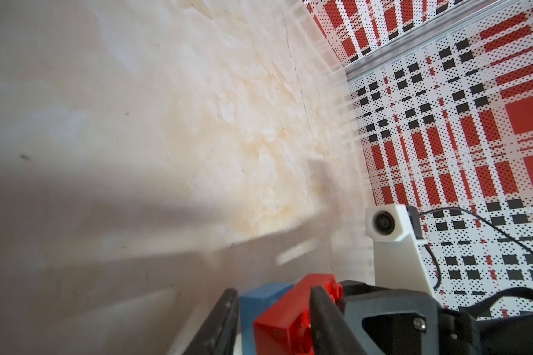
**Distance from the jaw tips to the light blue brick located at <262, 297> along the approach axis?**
16 millimetres

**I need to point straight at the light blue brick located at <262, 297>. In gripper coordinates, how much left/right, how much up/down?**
6 millimetres left, 22 millimetres down

